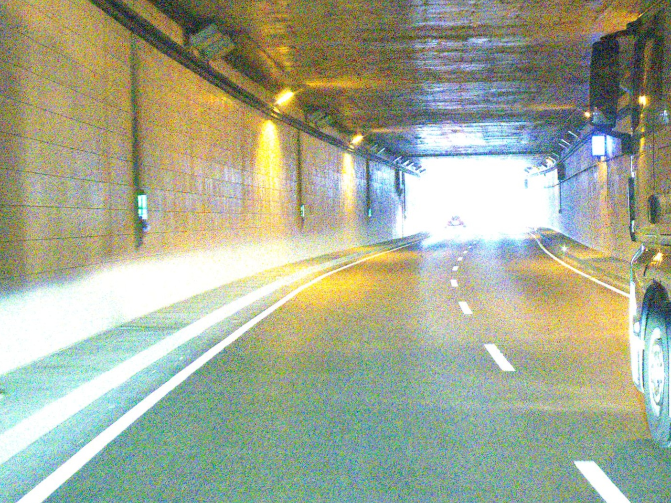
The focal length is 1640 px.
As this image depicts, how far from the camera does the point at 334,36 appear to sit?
95.1 ft

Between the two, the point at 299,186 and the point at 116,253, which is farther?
the point at 299,186

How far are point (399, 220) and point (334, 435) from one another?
68.5 metres

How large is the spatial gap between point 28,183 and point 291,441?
173 inches

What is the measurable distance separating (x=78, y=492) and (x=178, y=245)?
1438 centimetres

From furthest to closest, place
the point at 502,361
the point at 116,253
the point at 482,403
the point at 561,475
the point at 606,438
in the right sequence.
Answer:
the point at 116,253
the point at 502,361
the point at 482,403
the point at 606,438
the point at 561,475

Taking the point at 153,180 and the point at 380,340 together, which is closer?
the point at 380,340

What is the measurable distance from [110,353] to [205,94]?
11.4m

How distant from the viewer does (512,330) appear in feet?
68.5

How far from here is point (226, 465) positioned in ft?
32.3

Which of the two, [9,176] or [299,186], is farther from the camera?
[299,186]

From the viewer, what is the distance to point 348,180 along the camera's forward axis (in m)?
56.6

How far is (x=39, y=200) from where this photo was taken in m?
14.4

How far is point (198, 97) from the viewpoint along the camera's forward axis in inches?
1011

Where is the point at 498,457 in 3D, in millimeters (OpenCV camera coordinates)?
(1010, 1266, 10103)

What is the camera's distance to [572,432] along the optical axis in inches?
447

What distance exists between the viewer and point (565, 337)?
65.1 ft

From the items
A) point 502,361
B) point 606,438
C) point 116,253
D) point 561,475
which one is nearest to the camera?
point 561,475

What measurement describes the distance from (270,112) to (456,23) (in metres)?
9.75

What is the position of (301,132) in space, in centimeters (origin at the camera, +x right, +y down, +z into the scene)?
(-90, -313, 4325)

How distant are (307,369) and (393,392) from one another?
212cm

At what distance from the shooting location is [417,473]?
9.48 meters

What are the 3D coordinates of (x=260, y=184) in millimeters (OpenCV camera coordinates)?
(-1586, -1387, 34347)
